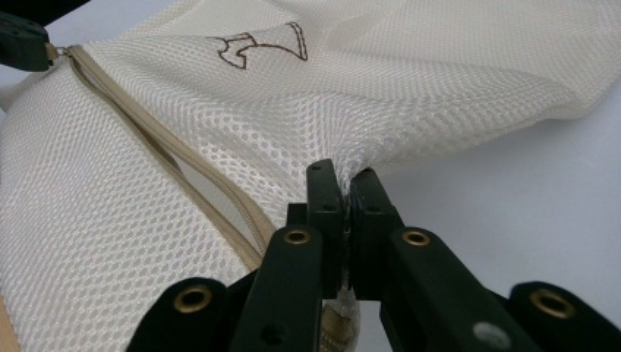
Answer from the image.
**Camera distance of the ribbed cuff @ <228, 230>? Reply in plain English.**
This photo doesn't show any ribbed cuff.

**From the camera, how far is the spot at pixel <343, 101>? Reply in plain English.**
Somewhere near 14.7 cm.

